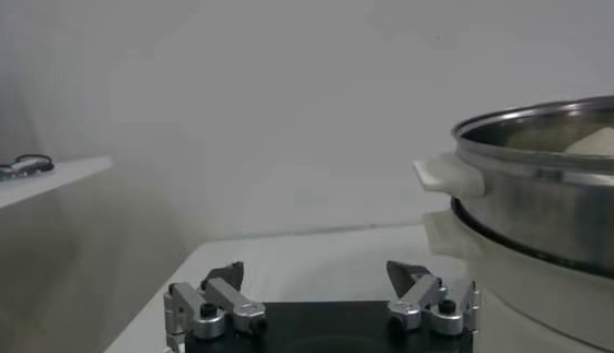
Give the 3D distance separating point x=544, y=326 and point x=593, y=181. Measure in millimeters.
roughly 111 millimeters

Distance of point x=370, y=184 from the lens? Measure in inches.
Estimated at 26.7 inches.

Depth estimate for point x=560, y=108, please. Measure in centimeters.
Approximately 41.4 centimeters.

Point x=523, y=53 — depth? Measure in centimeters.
59.4 centimeters, roughly.

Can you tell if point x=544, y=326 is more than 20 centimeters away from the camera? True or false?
True

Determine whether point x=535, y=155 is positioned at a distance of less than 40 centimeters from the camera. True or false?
True

